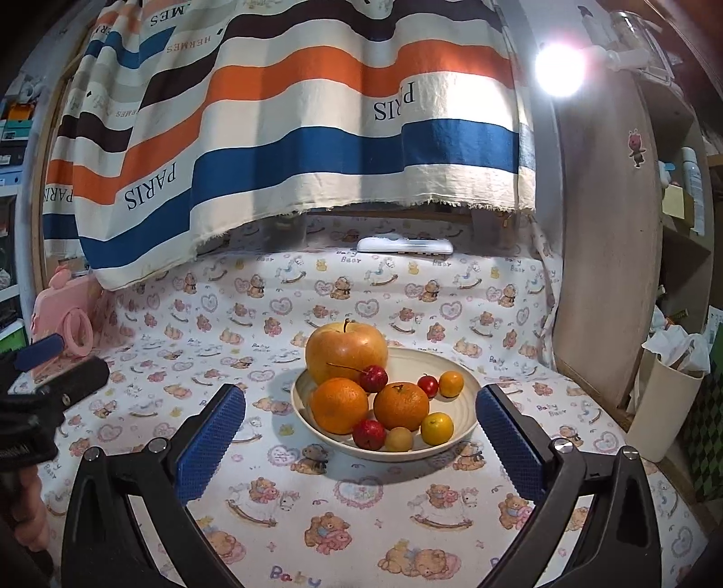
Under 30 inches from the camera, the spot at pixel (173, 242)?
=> yes
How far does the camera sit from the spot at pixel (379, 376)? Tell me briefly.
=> Around 9.5 inches.
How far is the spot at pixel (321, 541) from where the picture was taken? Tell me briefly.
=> I'd estimate 5.0 inches.
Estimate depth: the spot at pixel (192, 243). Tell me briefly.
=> The spot at pixel (192, 243) sits about 11.9 inches away.
